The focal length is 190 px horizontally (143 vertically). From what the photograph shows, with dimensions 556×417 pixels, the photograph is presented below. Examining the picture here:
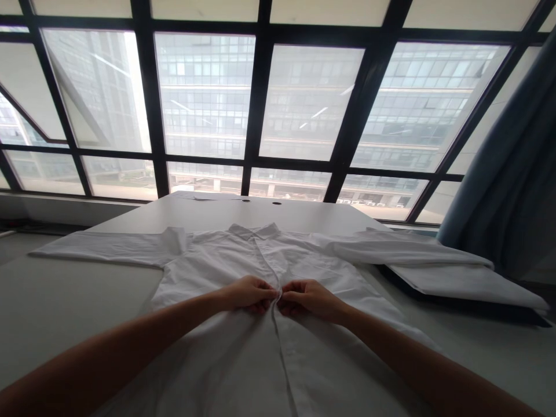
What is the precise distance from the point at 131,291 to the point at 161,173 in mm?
1660

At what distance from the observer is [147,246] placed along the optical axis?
49.9 centimetres

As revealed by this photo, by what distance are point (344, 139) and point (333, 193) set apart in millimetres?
623

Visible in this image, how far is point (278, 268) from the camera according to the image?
449 millimetres

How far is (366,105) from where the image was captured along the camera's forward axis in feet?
5.222

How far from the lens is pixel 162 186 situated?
1702 mm

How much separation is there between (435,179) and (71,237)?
2.699 meters

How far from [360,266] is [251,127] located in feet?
4.797

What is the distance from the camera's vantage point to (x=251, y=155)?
1.517 m

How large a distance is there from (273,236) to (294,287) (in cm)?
30.2

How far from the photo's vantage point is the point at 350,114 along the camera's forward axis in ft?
5.222

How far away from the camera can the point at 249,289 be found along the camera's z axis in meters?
0.321

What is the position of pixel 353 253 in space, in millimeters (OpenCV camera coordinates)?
(222, 180, 603)

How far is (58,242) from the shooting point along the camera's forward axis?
45.0 centimetres

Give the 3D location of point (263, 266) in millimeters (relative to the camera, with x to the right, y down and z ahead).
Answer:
(-40, 199, 480)

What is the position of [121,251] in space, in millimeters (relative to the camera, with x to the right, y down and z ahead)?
(-437, 159, 453)

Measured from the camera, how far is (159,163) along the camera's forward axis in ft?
5.116

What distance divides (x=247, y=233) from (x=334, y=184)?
1.395 metres
